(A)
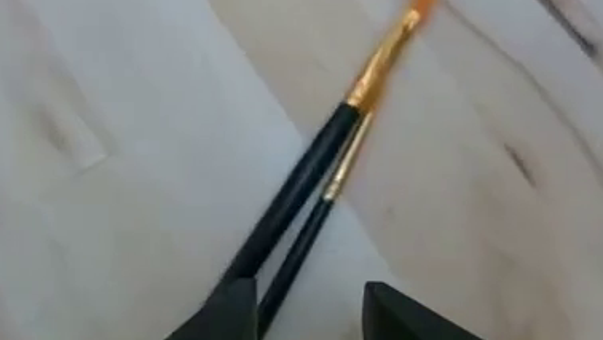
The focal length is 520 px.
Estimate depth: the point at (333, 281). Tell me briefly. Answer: 0.131 meters, roughly.
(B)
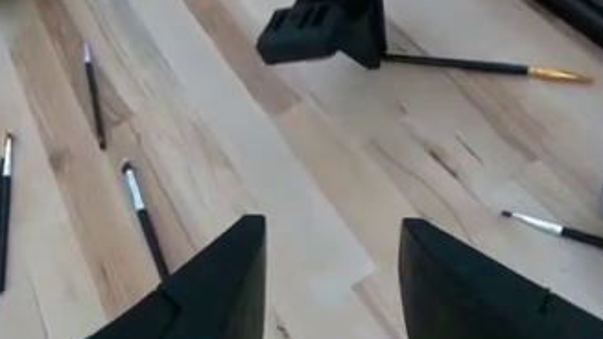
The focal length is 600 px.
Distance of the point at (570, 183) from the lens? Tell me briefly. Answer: Somewhere near 0.393 meters.
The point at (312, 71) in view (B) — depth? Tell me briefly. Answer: 0.489 meters or so.
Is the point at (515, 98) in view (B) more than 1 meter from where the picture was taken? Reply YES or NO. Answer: NO
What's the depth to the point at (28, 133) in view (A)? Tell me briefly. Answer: Somewhere near 0.134 meters.
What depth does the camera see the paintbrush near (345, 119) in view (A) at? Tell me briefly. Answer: Maybe 0.140 meters.
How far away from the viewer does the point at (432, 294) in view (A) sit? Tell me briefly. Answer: 0.132 meters from the camera.
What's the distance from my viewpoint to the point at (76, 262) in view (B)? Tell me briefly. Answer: Somewhere near 0.447 meters.
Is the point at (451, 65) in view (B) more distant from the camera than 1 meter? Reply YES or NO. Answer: NO
